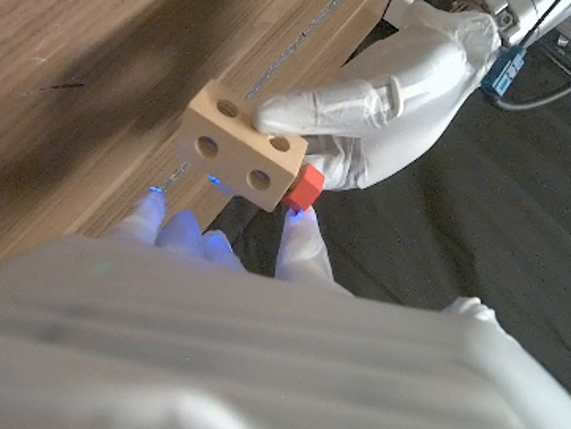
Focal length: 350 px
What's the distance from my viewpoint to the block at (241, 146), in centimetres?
17.5 cm
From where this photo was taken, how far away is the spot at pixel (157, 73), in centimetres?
25.9 cm
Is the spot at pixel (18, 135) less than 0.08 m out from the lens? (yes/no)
No
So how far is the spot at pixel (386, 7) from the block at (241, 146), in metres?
0.827 m
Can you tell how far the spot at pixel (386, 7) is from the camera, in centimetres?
83.6 cm
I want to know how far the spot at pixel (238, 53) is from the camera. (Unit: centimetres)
34.7 cm
